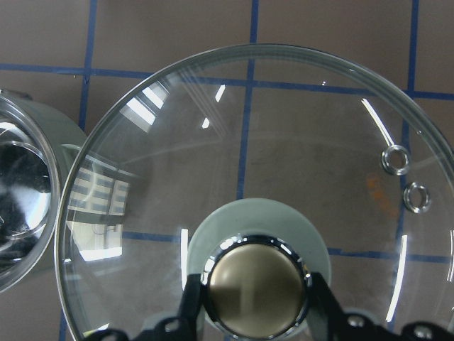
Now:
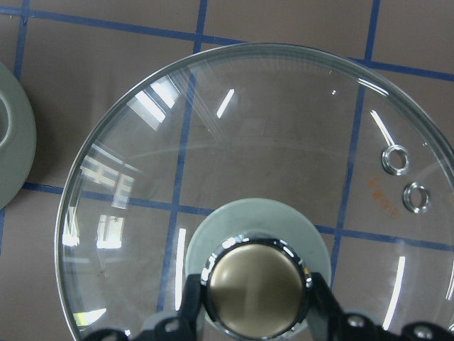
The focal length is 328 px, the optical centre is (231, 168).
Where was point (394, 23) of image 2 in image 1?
[431, 53]
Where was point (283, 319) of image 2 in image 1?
moved
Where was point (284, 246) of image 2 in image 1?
moved
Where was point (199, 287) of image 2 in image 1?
on the gripper
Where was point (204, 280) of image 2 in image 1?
moved
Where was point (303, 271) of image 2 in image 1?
moved
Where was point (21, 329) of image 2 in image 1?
out of view
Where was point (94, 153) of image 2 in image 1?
moved
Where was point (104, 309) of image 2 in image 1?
out of view
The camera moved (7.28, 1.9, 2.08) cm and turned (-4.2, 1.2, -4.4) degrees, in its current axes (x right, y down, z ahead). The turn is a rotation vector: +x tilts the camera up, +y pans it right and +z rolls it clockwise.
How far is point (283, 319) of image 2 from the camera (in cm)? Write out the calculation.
Match in image 1: it moved, so can't triangulate
Estimated depth ~ 13.5 cm
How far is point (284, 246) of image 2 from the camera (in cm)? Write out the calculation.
Match in image 1: it moved, so can't triangulate
Estimated depth ~ 14.0 cm
